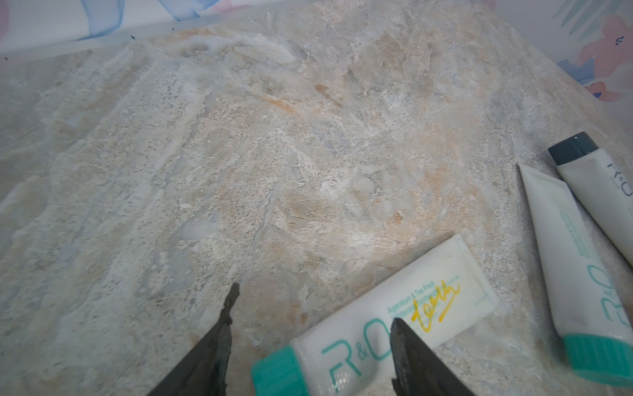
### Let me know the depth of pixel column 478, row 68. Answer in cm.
27.2 centimeters

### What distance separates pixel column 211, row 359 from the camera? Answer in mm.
74 millimeters

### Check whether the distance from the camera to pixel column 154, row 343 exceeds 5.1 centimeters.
yes

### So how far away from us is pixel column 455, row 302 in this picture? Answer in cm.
13.2 centimeters

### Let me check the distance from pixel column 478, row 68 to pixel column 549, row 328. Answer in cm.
26.5 centimeters

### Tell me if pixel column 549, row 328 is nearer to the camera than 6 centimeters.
no

